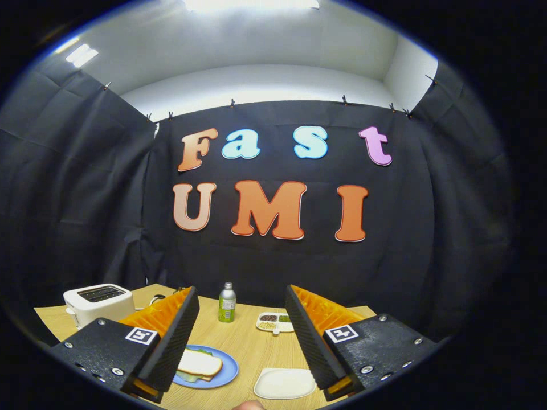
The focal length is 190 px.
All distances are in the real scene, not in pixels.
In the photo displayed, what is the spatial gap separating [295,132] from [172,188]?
0.88 metres

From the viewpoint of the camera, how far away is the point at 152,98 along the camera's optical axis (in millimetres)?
1915

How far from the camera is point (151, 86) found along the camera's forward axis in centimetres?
200.9

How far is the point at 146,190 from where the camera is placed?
111.7 centimetres

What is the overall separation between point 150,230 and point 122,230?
8.00 inches

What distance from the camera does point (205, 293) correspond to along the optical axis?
925 millimetres

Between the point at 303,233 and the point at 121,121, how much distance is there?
1506 millimetres

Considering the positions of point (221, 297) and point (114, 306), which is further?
point (221, 297)

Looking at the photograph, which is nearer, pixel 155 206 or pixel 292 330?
pixel 292 330

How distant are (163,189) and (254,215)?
688 mm

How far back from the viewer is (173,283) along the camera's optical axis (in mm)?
1008

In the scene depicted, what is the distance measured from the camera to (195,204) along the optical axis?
1035 mm

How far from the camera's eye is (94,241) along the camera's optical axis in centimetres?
69.6

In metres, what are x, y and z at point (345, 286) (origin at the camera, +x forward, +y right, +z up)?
(0.825, 0.387, -0.462)

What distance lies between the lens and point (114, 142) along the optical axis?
0.86 m

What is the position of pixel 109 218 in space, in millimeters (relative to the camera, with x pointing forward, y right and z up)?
(837, -1014, -86)

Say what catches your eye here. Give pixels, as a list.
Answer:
- blue plate [225,372]

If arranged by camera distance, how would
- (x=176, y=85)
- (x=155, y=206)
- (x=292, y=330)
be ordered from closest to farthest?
(x=292, y=330) < (x=155, y=206) < (x=176, y=85)
